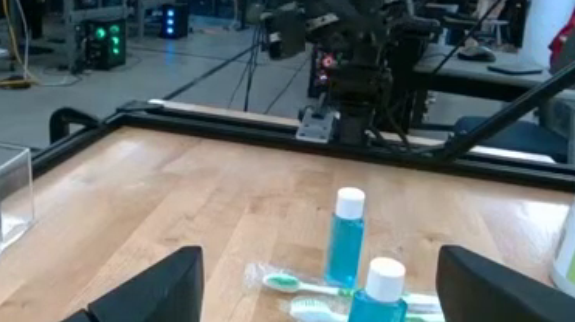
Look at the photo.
the translucent blue plastic bottle at (349, 211) side relative to gripper (left/right):
Right
camera range to the translucent blue plastic bottle at (349, 211):
412 mm
